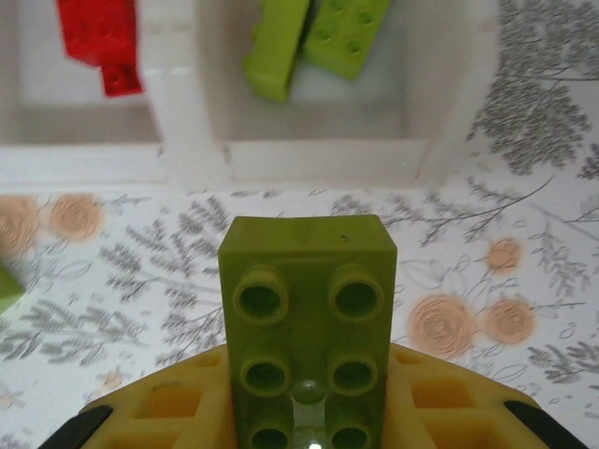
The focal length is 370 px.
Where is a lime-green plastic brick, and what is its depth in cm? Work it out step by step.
Position in the image: (306, 282)
Opposite edges: (226, 333), (389, 331)
Size in pixels = √((389 - 226)² + (333 - 331)²) = 163 px
Real size ≈ 3.2 cm
Distance from the camera = focal length × real size / size in pixels = 370 × 3.2 / 163 = 7.3 cm
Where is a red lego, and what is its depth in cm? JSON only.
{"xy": [98, 27], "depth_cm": 16.5}
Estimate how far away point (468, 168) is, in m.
0.211
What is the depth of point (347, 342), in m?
0.072
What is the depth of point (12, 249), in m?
0.210
